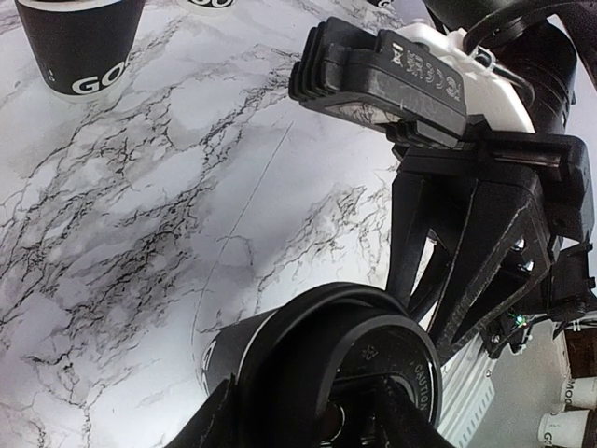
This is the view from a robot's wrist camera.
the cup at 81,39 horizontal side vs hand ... left
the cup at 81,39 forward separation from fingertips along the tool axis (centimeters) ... 7.8
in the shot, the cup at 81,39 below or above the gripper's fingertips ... above
